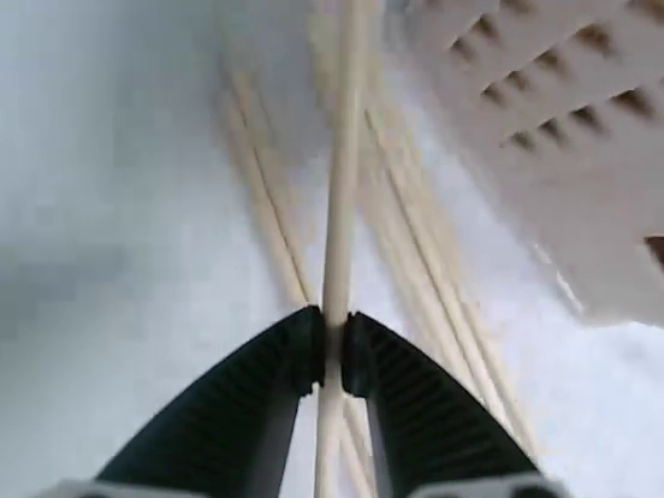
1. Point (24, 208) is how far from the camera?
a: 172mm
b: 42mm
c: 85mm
a
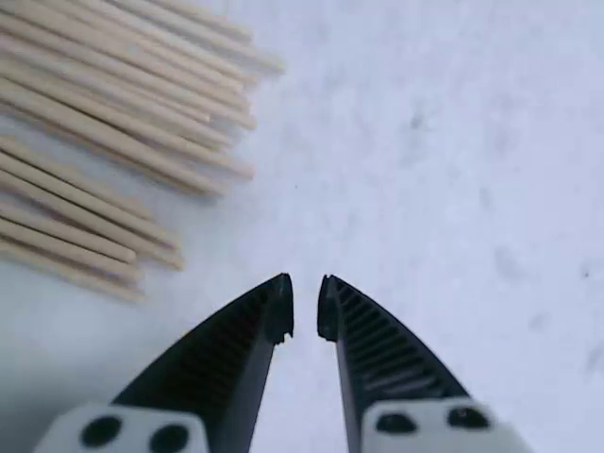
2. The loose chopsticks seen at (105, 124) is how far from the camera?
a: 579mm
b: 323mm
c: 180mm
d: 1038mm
c
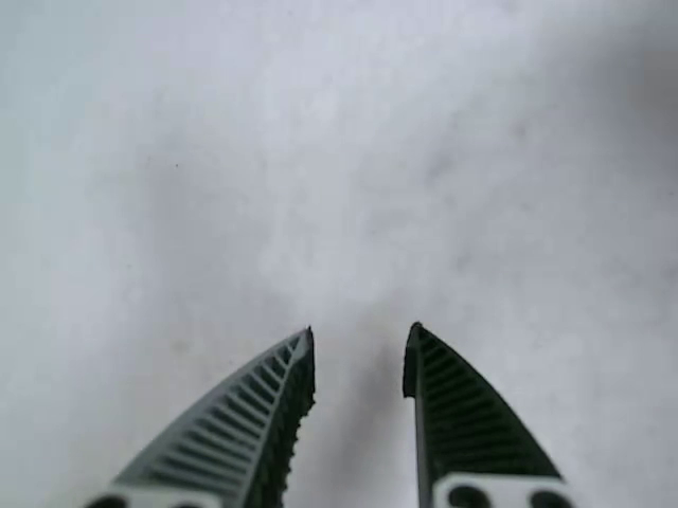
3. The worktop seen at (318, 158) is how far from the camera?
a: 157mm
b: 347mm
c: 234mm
a
